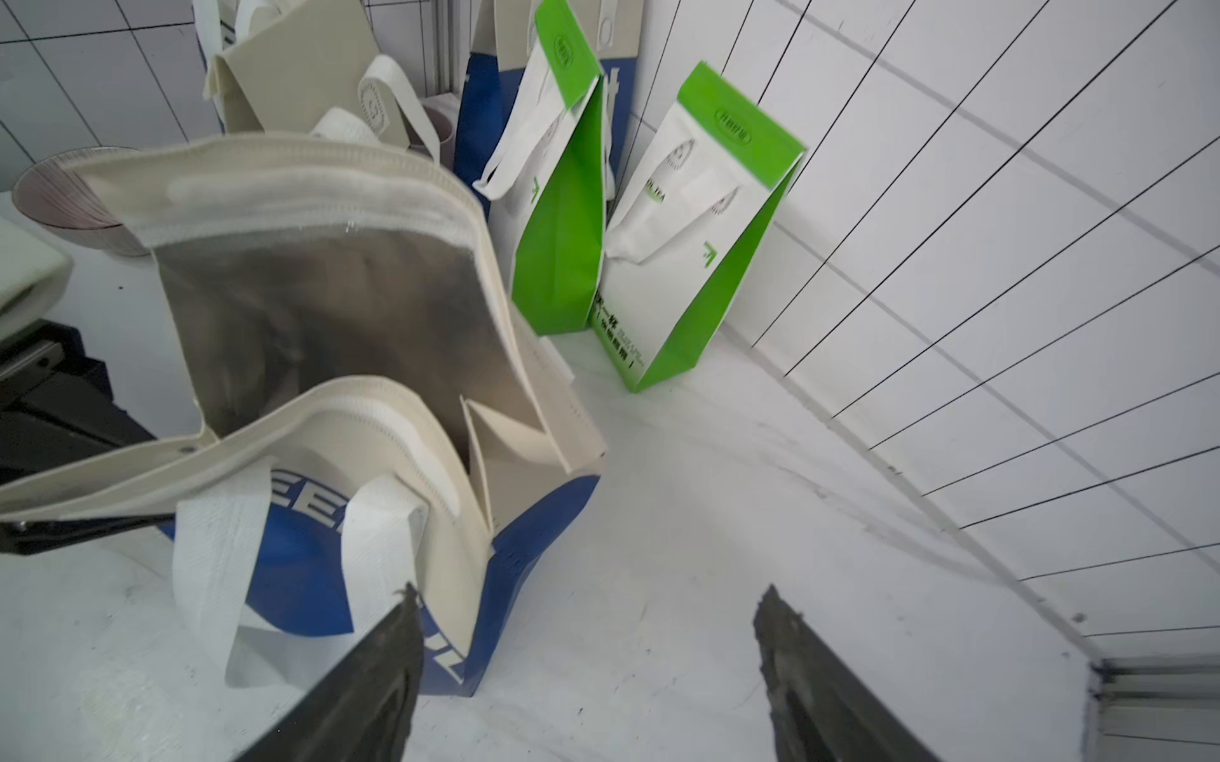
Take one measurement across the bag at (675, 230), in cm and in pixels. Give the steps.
Actual span ≈ 12.8 cm
Endpoints: (619, 202), (748, 266)
Span in the image = √((748 - 619)² + (266 - 202)²) = 144 px
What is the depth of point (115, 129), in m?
0.498
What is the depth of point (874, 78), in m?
0.377
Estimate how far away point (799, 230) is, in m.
0.482
